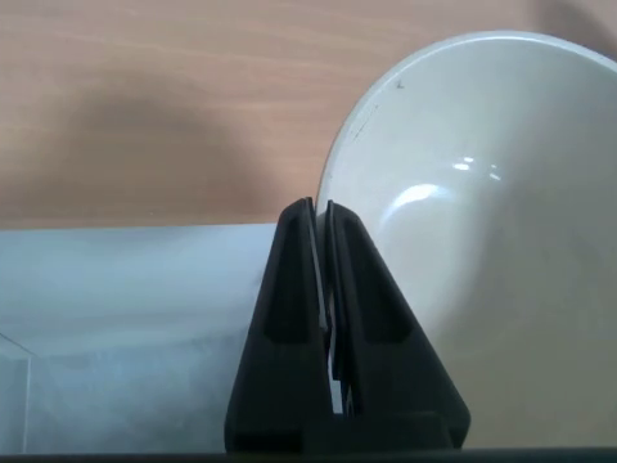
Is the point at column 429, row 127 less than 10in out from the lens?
Yes.
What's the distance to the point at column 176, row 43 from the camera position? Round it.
12in.
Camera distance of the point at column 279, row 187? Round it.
11in.
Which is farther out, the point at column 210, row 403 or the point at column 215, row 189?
The point at column 210, row 403.
